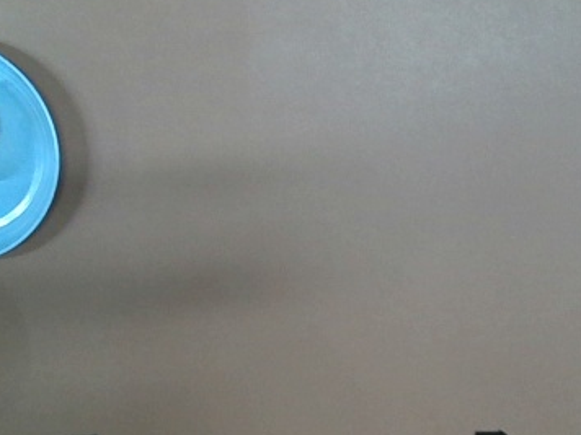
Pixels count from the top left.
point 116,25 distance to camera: 55.4 centimeters
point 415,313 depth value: 58.6 centimeters
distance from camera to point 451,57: 54.1 centimeters
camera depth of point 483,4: 53.0 centimeters
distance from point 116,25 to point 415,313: 37.1 centimeters
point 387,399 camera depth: 60.3 centimeters
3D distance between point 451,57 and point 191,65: 22.6 centimeters
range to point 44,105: 55.2 centimeters
